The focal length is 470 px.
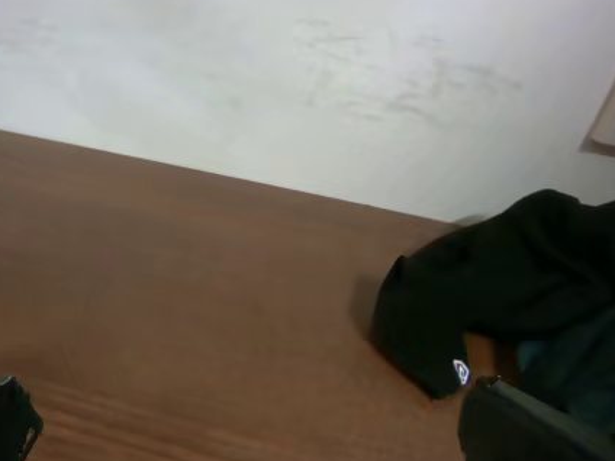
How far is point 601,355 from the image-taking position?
0.349 m

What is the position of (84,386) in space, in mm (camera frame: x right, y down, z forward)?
(-141, 99, 282)

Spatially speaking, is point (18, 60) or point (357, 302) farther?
point (18, 60)

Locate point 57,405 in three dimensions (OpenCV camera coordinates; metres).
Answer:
(-0.150, 0.106, 0.265)

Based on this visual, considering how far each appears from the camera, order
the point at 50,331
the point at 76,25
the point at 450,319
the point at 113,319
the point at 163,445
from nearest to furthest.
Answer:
the point at 163,445, the point at 50,331, the point at 113,319, the point at 450,319, the point at 76,25

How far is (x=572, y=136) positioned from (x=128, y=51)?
0.538 m

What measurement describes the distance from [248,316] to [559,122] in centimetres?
44.3

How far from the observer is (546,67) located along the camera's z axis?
1.837ft

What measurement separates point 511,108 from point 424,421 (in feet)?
1.312

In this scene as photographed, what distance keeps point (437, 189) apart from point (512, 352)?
0.858ft

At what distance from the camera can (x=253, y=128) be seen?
0.590 meters

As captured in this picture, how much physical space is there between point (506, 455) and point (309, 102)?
20.78 inches

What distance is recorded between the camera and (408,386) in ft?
1.181

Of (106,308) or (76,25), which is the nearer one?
(106,308)

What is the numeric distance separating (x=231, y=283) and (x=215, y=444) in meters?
0.162

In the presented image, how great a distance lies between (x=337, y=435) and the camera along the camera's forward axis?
0.303m

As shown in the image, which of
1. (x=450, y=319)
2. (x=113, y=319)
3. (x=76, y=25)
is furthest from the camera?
(x=76, y=25)

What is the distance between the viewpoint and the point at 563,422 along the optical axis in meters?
0.076

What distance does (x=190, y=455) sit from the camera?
26.3 centimetres

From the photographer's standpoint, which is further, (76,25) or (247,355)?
(76,25)

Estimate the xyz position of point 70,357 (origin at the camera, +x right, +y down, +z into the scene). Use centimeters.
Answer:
(-15.9, 8.6, 29.8)

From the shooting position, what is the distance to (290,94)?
1.875 feet

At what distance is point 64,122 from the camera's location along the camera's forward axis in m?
0.583
